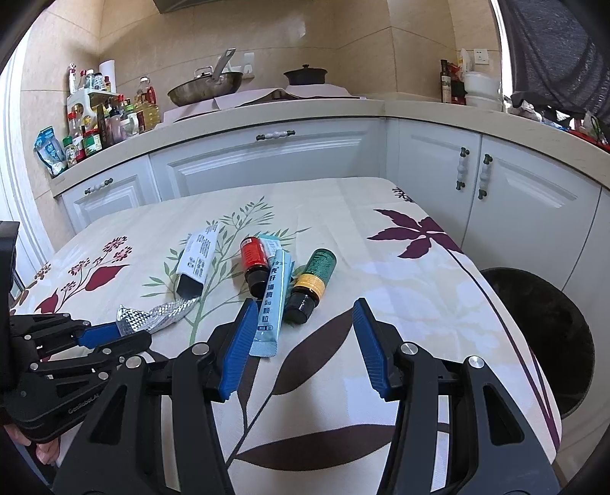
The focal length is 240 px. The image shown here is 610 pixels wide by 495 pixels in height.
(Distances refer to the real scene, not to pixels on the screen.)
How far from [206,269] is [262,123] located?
561 millimetres

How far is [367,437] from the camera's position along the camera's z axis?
0.092m

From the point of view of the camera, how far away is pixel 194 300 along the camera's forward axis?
0.626 ft

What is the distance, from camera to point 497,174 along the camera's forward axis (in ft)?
1.327

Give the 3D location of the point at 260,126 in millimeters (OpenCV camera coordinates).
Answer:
(-134, -352, 621)

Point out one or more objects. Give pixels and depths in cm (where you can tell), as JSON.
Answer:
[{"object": "cabinets", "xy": [267, 160], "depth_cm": 68.3}, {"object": "black round bin", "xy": [549, 335]}]

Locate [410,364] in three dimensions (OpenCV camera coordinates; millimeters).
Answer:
(37, 42, 69)

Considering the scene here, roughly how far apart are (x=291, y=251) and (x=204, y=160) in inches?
21.04

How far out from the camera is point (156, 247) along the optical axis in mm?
285

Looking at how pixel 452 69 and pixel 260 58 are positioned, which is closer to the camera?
pixel 452 69

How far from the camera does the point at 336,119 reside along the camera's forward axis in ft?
2.234

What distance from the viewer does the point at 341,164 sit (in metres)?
0.772

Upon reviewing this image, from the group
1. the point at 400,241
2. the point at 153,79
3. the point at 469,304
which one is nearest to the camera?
the point at 469,304

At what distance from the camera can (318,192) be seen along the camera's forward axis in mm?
397

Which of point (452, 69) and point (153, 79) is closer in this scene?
point (452, 69)

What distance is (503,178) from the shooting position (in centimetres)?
39.1

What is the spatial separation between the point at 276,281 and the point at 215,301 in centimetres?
6.5

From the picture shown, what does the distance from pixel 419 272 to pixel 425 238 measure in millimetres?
65
